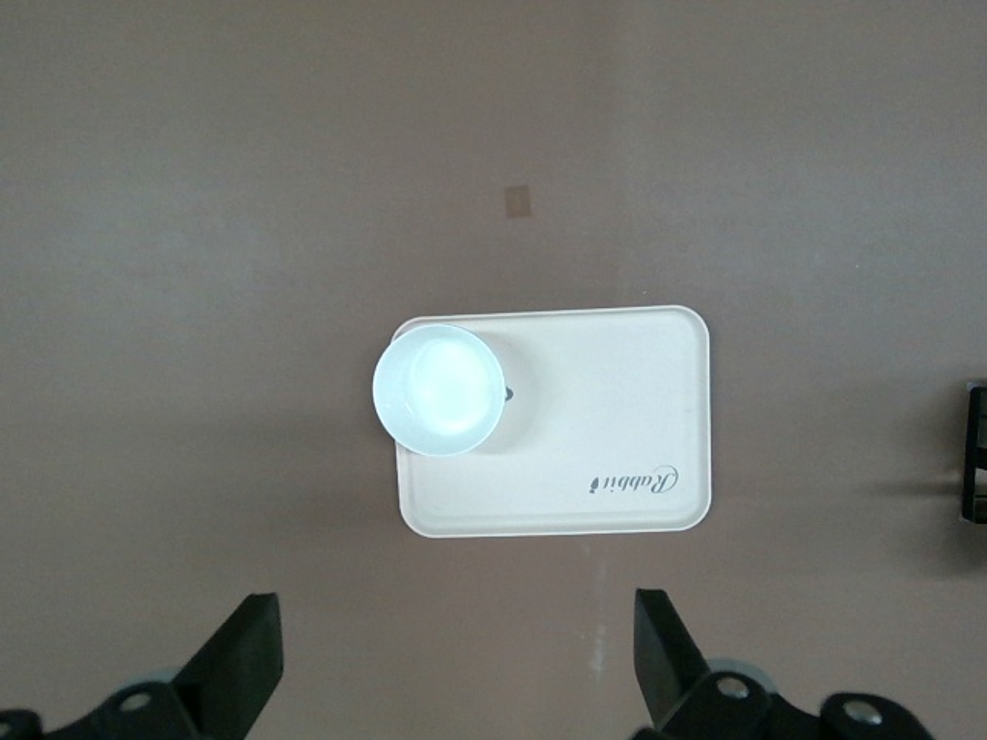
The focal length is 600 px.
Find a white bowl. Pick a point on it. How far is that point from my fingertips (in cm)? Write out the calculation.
Where the fingertips would meet: at (460, 602), depth ≈ 16.4 cm
White bowl: at (440, 389), depth ≈ 57.4 cm
Ahead = object depth - fingertip depth = 57.4 - 16.4 = 41.0 cm
Right of the fingertips ≈ -4.5 cm
Down from the fingertips ≈ -5.0 cm
Total distance = √(ahead² + right² + down²) = √(41.0² + (-4.5)² + (-5.0)²) = 41.5 cm
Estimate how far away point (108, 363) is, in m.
0.61
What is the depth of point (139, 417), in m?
0.61
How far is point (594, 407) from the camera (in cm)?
58.4
